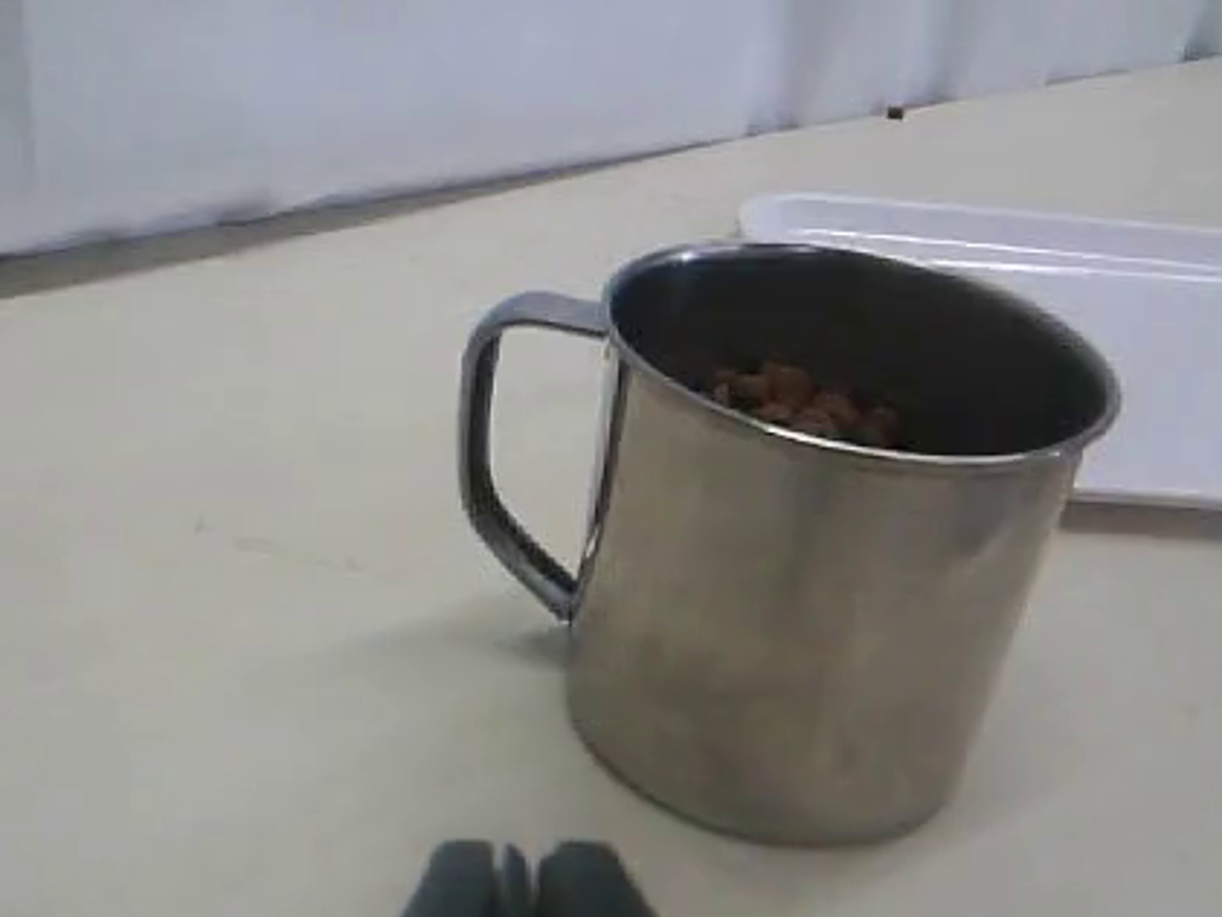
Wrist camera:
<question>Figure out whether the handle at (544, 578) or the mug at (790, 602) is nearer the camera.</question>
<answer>mug</answer>
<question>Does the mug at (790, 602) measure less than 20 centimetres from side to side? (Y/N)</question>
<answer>Y</answer>
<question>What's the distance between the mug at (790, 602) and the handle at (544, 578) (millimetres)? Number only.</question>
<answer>64</answer>
